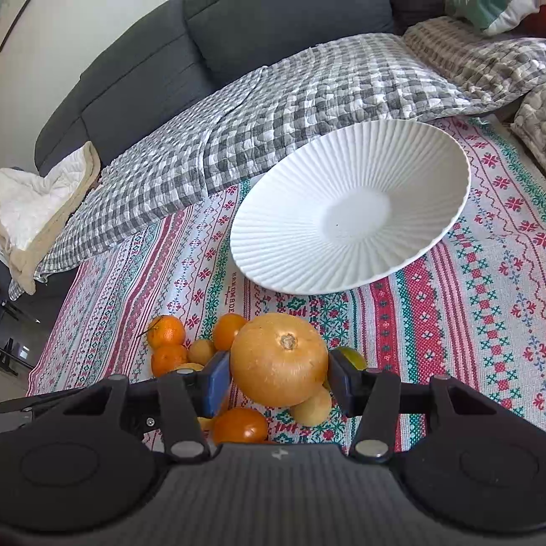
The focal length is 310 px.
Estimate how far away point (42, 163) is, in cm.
118.4
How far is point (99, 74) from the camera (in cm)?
85.3
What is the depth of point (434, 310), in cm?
18.6
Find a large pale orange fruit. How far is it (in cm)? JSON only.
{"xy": [279, 359], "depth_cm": 12.8}
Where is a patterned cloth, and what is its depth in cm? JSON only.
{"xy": [513, 319], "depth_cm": 15.0}
